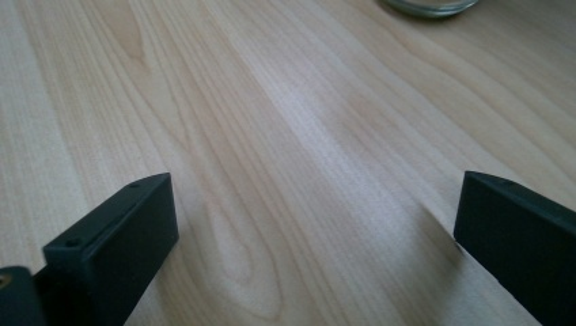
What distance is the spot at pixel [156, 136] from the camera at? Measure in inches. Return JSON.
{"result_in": 5.6}
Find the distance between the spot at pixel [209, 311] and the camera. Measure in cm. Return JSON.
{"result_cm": 11.1}
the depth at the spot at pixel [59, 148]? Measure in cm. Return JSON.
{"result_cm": 13.7}
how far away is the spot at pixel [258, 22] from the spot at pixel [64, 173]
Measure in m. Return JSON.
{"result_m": 0.131}
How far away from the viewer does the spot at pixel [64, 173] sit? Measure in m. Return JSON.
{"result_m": 0.132}
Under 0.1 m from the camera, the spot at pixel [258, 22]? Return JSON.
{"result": false}
